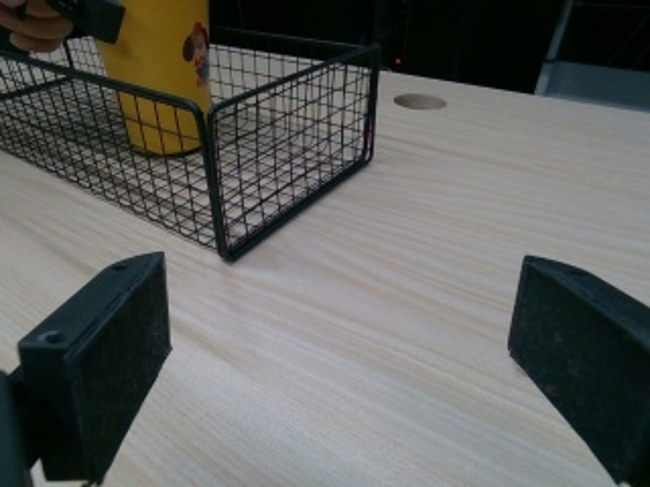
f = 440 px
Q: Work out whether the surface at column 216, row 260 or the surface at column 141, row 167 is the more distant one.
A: surface at column 141, row 167
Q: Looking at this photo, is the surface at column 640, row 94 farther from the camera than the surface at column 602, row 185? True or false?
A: true
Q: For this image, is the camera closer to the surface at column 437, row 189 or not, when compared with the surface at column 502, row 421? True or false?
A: false
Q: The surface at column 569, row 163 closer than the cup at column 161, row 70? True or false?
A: false
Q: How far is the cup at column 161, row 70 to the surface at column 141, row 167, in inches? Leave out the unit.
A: 2.7
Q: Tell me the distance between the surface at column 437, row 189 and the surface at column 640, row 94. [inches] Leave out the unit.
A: 73.7
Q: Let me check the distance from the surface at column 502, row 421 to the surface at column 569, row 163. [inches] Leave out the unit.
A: 9.2
